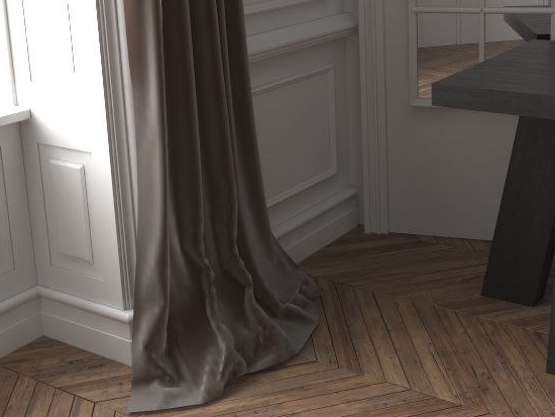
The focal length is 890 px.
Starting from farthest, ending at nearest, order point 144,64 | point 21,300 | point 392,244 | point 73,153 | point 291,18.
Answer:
point 392,244, point 291,18, point 21,300, point 73,153, point 144,64

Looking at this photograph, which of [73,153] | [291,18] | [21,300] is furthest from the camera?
[291,18]

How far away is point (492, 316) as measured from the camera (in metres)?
2.68

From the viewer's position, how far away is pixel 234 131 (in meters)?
2.50

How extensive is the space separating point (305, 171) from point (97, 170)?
0.90 m

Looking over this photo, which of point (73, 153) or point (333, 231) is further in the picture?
point (333, 231)

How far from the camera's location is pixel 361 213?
11.2ft

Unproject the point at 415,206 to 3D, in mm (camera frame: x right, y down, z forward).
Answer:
(506, -6, 3277)

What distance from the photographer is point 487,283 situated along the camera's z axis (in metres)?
2.79

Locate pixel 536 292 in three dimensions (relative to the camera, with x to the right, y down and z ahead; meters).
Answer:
(0.78, 0.25, 2.70)

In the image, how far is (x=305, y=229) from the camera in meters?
3.15

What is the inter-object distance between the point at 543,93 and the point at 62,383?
4.83 ft

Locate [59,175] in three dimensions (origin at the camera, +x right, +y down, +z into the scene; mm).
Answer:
(-599, -96, 2533)

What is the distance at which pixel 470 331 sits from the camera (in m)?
2.61

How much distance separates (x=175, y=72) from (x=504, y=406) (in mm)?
1181

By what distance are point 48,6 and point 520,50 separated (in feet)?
4.57

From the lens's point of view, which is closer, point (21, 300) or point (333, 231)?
point (21, 300)

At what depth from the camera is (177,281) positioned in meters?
2.47

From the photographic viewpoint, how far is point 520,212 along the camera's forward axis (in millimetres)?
2642

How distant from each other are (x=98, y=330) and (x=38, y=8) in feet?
2.97

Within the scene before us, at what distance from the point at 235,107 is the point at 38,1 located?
0.61m

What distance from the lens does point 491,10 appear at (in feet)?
9.56

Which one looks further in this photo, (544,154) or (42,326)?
(42,326)
